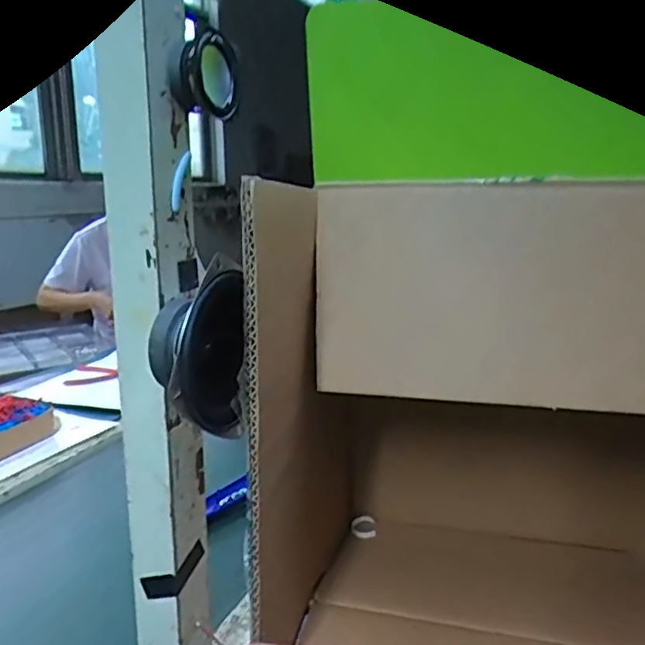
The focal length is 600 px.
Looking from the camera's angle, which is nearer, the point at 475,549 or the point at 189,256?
the point at 189,256

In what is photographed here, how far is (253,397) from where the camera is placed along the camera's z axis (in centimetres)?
37.5

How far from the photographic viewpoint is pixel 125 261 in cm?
39.1

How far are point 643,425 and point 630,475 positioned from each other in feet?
0.37

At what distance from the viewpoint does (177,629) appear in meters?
0.44

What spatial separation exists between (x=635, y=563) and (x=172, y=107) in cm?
64.3

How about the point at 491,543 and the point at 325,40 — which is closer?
the point at 325,40

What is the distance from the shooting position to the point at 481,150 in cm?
38.7

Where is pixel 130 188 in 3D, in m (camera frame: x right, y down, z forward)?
(-0.119, -0.083, 0.376)

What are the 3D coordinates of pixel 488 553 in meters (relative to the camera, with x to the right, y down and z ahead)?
(0.194, 0.270, 0.705)

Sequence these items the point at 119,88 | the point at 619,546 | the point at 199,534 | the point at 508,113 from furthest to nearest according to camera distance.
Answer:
the point at 619,546 → the point at 199,534 → the point at 119,88 → the point at 508,113

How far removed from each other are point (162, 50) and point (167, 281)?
0.463 feet

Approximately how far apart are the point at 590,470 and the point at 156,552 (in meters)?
0.39

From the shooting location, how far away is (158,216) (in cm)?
37.6

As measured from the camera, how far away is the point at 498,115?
341 millimetres

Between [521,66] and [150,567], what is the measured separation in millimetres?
399

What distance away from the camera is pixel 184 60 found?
0.37m

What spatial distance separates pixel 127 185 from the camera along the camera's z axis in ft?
1.23

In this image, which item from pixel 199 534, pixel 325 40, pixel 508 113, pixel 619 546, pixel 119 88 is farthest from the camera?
pixel 619 546

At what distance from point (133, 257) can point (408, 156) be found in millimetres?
251

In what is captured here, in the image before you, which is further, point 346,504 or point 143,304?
point 346,504

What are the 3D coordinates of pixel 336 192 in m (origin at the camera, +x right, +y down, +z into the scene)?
(0.012, -0.110, 0.513)

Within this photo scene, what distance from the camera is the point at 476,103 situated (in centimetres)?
37.0
